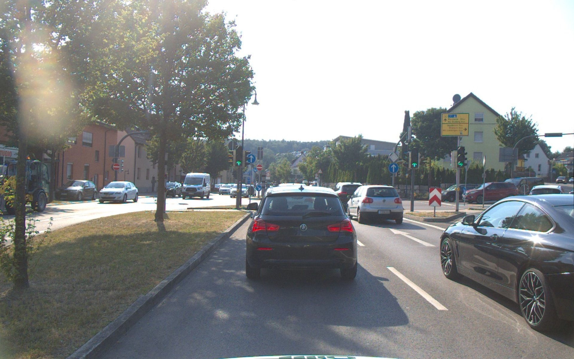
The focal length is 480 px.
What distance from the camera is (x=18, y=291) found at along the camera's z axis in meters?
5.70

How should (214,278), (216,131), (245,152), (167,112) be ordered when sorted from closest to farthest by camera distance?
(214,278) < (167,112) < (216,131) < (245,152)

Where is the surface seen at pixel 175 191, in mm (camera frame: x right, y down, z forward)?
(-12370, 1486, 51591)

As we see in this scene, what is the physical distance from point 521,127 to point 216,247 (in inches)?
2104

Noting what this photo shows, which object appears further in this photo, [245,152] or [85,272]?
[245,152]

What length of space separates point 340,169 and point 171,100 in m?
48.8

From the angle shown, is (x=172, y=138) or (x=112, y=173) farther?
(x=112, y=173)

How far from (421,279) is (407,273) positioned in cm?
52

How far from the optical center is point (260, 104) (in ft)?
97.9

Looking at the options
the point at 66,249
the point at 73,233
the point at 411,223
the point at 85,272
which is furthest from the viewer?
the point at 411,223

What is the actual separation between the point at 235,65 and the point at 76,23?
12.1 m

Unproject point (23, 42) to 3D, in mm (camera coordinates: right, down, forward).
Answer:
(-2834, -1348, 5107)

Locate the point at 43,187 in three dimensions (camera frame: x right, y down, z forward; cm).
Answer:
(-1202, 51, 2333)

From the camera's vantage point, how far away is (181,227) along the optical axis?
48.2 ft

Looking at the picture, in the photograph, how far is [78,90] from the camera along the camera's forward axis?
595 cm

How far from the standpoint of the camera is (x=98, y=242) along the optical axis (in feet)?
35.7

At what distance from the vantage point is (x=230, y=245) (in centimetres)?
1165

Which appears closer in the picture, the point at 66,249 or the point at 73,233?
the point at 66,249

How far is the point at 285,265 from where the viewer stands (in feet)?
22.4

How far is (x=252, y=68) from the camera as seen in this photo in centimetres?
1627

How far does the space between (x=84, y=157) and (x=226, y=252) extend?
4070cm

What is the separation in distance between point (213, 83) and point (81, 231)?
587cm

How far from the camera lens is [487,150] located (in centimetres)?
6756
